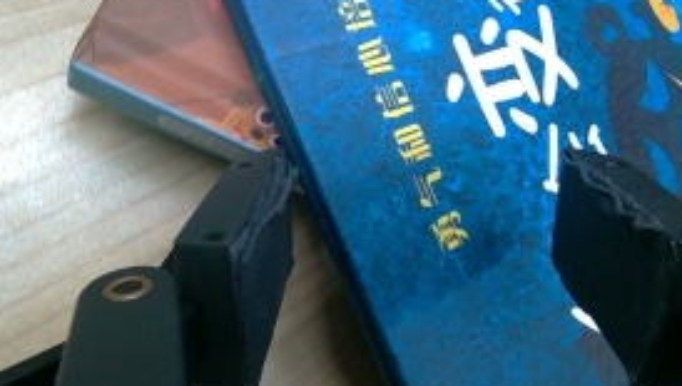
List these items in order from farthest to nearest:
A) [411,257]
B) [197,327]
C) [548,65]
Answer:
[548,65] > [411,257] > [197,327]

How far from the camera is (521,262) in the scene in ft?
0.343

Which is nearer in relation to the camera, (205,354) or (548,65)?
(205,354)

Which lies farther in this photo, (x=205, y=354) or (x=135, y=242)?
(x=135, y=242)

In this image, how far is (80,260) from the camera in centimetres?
10.4

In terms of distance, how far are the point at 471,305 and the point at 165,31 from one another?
0.074m

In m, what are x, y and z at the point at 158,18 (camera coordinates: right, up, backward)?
(-0.033, 0.031, -0.098)

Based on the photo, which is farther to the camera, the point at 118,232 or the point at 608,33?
the point at 608,33

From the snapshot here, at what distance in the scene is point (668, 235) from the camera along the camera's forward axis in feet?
0.217

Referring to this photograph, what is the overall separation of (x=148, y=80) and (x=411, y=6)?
50 millimetres

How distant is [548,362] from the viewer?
0.340 ft

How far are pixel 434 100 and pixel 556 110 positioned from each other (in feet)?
0.120

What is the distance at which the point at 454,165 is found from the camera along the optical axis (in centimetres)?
10.1

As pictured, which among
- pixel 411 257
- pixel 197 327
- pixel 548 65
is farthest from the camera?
pixel 548 65

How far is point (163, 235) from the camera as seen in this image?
0.111 m

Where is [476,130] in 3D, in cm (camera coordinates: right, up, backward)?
(2.7, 1.2, -10.4)

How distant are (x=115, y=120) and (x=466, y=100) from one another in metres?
0.071

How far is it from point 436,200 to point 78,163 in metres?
0.069

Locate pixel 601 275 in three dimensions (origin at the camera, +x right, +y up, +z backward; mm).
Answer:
(40, -13, -81)

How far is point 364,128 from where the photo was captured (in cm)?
9.4

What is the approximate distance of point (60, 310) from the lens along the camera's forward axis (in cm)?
10.1

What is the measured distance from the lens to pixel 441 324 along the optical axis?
0.095 metres
